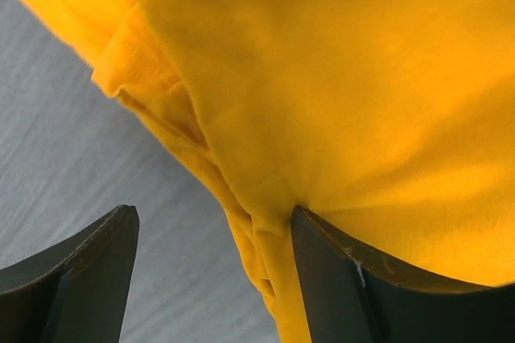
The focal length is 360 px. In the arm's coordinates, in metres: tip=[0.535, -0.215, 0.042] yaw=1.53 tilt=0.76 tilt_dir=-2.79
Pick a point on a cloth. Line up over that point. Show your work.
Cloth: pixel (333, 81)
Spot straight below the gripper: (219, 210)
Error right in the picture ≈ 0.044 m
Error up in the picture ≈ 0.053 m
Picture right, in the arm's axes = (cos(yaw), sin(yaw)) = (cos(1.53), sin(1.53)) = (0.041, 0.999)
Picture up, in the arm's axes = (-sin(yaw), cos(yaw)) = (-0.999, 0.041)
Move = error right * picture right + error up * picture up = 0.044 * (0.041, 0.999) + 0.053 * (-0.999, 0.041) = (-0.051, 0.046) m
Target = tip + move = (0.535, -0.215) + (-0.051, 0.046) = (0.484, -0.169) m
Distance to move = sqrt((-0.051)^2 + 0.046^2) = 0.069 m
Already lined up (within 0.02 m)? 0.069 >= 0.02, so no
